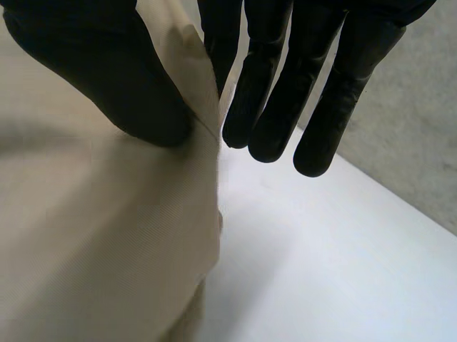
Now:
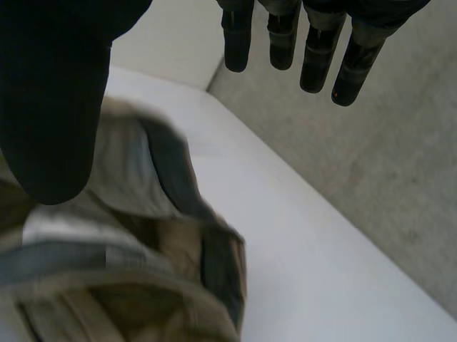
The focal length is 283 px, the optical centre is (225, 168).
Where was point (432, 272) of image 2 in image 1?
[368, 154]
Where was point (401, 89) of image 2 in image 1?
out of view
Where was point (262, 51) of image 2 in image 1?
out of view
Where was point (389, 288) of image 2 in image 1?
[333, 174]
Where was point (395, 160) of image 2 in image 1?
[328, 53]
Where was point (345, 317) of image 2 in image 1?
[295, 200]
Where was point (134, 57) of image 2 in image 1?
out of view
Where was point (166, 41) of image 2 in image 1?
out of view
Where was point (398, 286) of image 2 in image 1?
[341, 171]
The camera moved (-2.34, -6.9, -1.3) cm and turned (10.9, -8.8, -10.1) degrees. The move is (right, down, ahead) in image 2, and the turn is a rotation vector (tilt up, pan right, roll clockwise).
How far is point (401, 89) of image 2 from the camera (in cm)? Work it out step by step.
Match in image 1: out of view, so can't triangulate
Depth ≈ 61.9 cm
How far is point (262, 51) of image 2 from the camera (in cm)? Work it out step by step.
Match in image 1: out of view, so can't triangulate
Depth ≈ 88.1 cm
